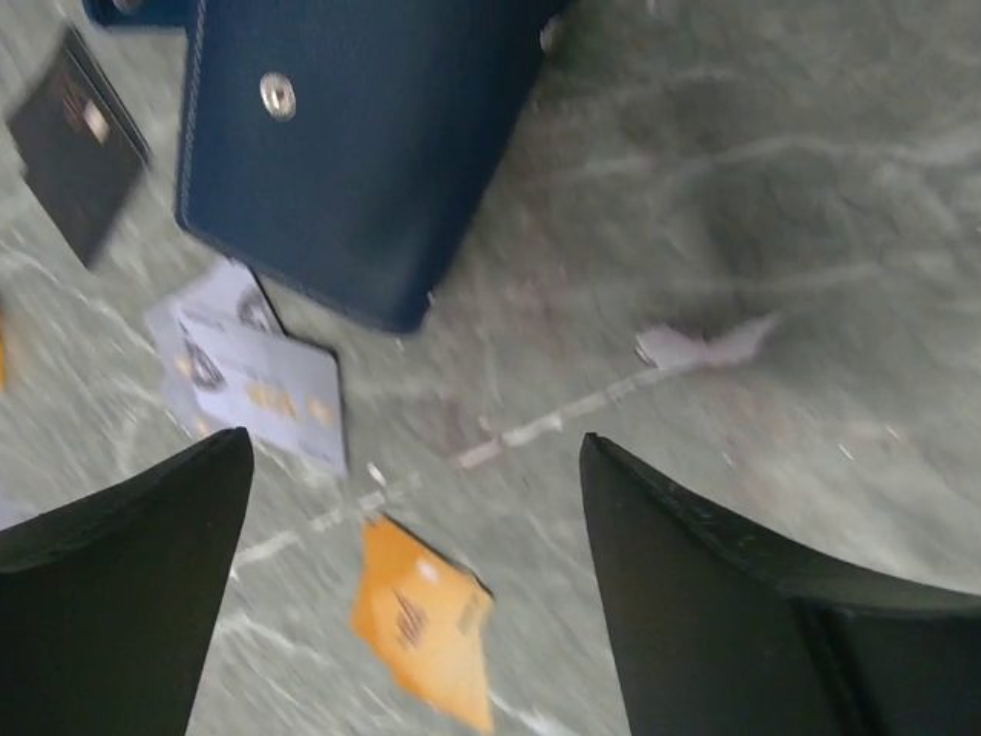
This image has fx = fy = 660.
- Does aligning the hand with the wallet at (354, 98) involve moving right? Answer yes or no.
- No
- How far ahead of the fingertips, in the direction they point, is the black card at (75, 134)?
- Approximately 156mm
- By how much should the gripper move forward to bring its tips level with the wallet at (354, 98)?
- Approximately 61mm
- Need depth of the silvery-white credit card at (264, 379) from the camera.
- Approximately 260mm
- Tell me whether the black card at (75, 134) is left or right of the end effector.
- Left
